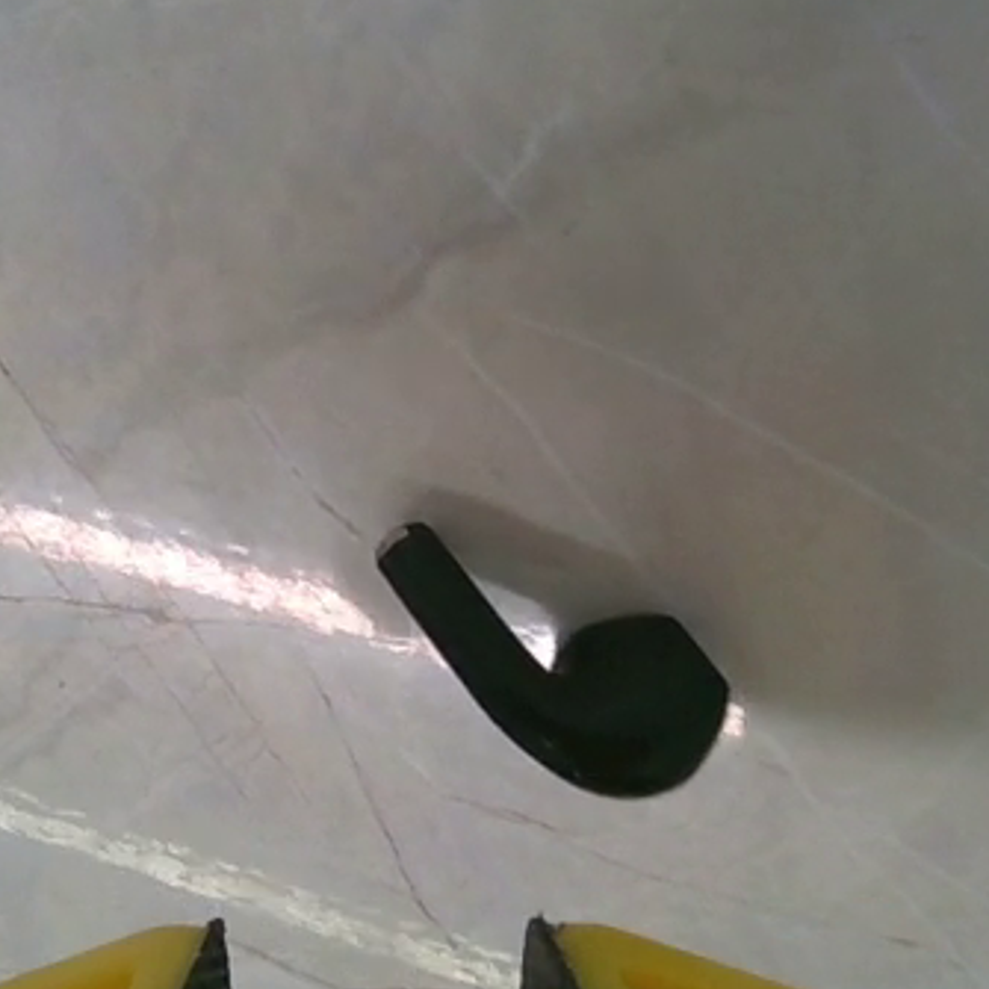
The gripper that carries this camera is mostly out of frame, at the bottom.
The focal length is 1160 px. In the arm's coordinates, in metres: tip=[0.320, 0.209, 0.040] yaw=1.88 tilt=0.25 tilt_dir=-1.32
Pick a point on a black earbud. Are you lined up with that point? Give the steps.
Black earbud: pixel (627, 707)
Going straight down, the gripper lands at: (440, 773)
Gap right in the picture ≈ 0.018 m
Gap up in the picture ≈ 0.015 m
Picture right, in the arm's axes = (cos(yaw), sin(yaw)) = (cos(1.88), sin(1.88)) = (-0.304, 0.953)
Picture up, in the arm's axes = (-sin(yaw), cos(yaw)) = (-0.953, -0.304)
Move = gap right · picture right + gap up · picture up = 0.018 · (-0.304, 0.953) + 0.015 · (-0.953, -0.304) = (-0.020, 0.013) m
Target = tip + move = (0.320, 0.209) + (-0.020, 0.013) = (0.300, 0.222) m
Distance to move = √((-0.020)² + 0.013²) = 0.024 m
Lined up (within 0.02 m)? 0.024 ≥ 0.02, so no
